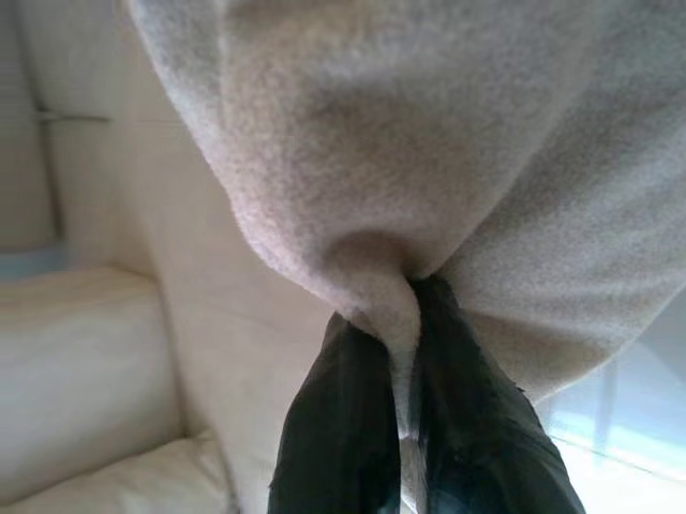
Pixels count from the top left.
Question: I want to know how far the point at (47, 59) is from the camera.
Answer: roughly 82.4 cm

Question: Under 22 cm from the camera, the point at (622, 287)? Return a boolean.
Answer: true

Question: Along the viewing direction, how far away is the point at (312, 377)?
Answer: roughly 6.1 cm

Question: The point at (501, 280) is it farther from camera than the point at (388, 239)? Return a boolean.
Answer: true

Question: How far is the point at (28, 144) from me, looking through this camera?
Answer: roughly 88.4 cm

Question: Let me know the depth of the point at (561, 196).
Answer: roughly 7.6 cm

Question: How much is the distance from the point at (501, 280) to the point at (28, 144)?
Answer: roughly 107.1 cm

